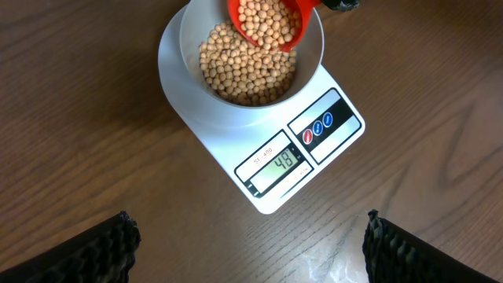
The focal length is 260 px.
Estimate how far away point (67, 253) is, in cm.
6.6
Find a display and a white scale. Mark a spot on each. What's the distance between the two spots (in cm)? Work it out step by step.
Display: at (285, 160), depth ~ 26.7 cm
White scale: at (273, 145), depth ~ 26.5 cm
Offset in the image plane ~ 2.1 cm
Depth offset = 26.7 - 26.5 = 0.2 cm
Distance = sqrt(offset in the image plane**2 + depth offset**2) = sqrt(2.1**2 + 0.2**2) = 2.1 cm
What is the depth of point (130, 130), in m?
0.28
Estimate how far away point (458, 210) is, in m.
0.29
